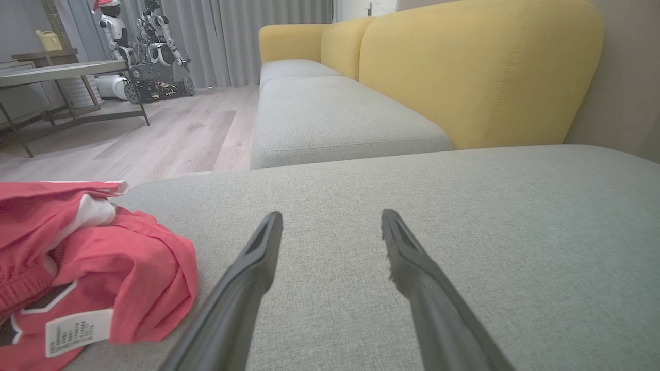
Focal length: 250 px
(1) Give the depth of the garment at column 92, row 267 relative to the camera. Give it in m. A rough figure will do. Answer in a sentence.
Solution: In camera coordinates, the garment at column 92, row 267 has a depth of 0.15 m.
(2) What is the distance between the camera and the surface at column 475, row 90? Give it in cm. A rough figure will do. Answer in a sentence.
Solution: Measured from the camera, the surface at column 475, row 90 is 66 cm away.
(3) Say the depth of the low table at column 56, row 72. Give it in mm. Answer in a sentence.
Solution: From where the picture was taken, the low table at column 56, row 72 is about 1379 mm away.
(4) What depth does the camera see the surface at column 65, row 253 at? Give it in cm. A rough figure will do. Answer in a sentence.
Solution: The z-distance from the camera to the surface at column 65, row 253 is 16 cm.
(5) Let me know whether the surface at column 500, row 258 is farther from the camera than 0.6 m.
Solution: No.
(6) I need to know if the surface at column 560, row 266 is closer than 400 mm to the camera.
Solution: Yes.
